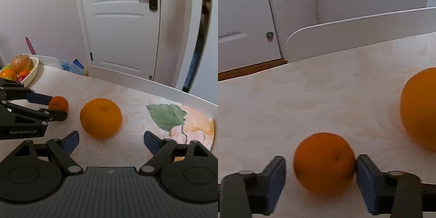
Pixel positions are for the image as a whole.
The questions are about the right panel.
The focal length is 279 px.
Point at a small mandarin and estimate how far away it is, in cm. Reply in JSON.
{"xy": [324, 162], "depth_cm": 14.4}
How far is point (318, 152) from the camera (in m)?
0.147
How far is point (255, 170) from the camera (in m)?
0.178
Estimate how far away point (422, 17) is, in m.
0.228
